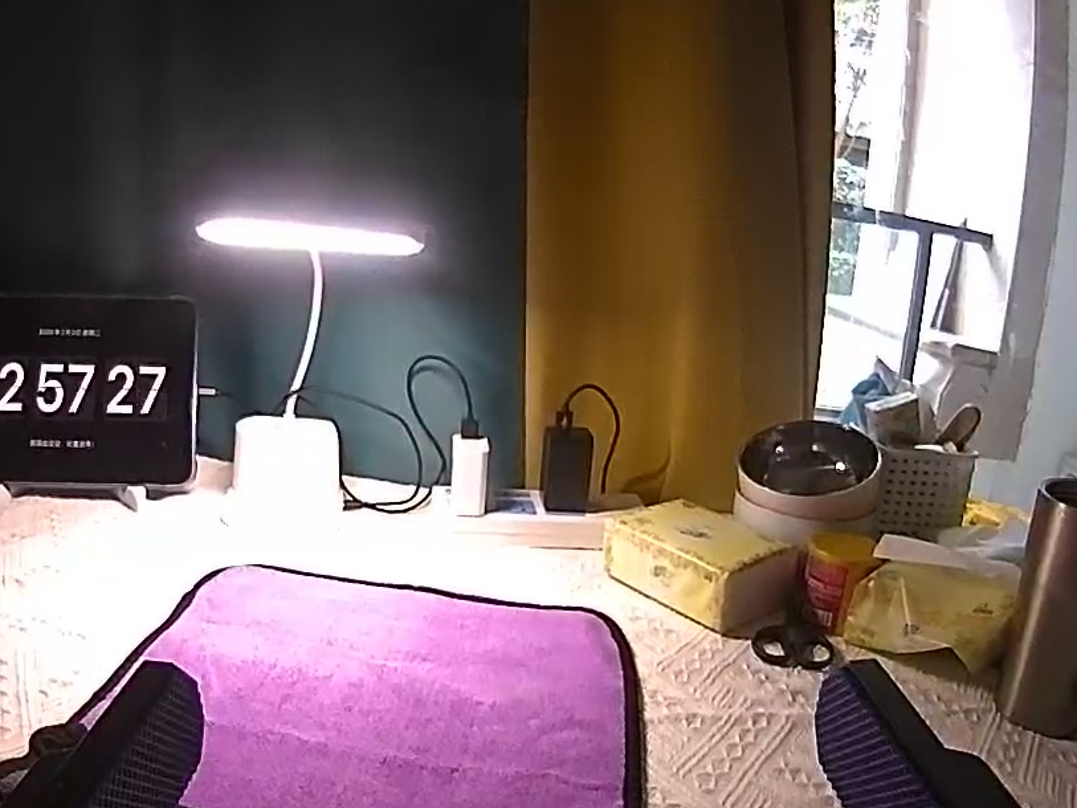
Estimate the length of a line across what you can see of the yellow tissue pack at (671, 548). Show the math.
Actual span ≈ 14.8 cm
Opposite edges: (609, 517), (785, 605)
Span in pixels = √((785 − 609)² + (605 − 517)²) = 197 px
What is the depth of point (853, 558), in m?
0.540
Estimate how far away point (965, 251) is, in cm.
225.5
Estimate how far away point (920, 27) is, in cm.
212.9
